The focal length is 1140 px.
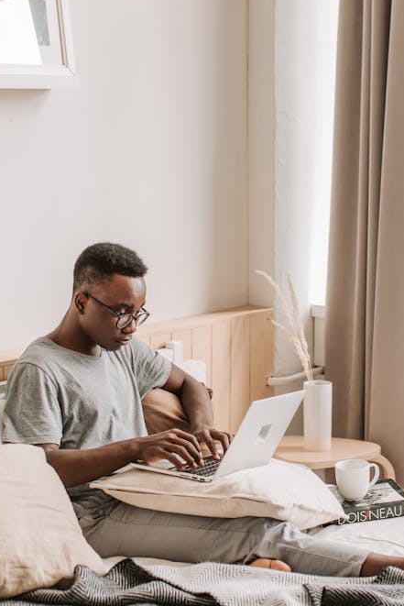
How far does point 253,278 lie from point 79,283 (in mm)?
1042

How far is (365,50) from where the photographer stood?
338 centimetres

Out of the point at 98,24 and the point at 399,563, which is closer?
the point at 399,563

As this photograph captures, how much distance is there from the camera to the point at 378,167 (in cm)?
338

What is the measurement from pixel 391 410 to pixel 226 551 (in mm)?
1099

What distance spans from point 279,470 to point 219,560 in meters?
0.28

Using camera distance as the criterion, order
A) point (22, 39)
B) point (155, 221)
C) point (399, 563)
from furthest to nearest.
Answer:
point (155, 221) > point (22, 39) > point (399, 563)

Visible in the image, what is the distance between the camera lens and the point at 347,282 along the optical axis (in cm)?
352

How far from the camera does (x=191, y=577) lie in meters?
2.18

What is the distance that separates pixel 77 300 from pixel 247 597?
87cm

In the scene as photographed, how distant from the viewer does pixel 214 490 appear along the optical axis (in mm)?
2428

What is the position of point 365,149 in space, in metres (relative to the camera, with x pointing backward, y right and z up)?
(-3.40, 0.49, 0.46)

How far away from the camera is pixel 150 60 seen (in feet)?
10.6

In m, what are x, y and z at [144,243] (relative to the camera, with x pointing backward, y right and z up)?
(-3.24, -0.16, 0.17)

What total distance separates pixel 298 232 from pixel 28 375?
4.49 feet

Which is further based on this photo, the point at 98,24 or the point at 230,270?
the point at 230,270

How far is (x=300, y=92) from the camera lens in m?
3.59

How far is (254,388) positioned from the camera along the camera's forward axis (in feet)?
11.6

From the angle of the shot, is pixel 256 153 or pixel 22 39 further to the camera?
pixel 256 153

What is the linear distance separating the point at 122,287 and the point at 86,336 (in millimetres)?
142

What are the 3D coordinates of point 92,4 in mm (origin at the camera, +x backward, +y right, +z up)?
(-3014, -290, 795)

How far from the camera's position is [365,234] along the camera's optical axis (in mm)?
3425

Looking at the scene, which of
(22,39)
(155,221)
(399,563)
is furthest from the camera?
(155,221)
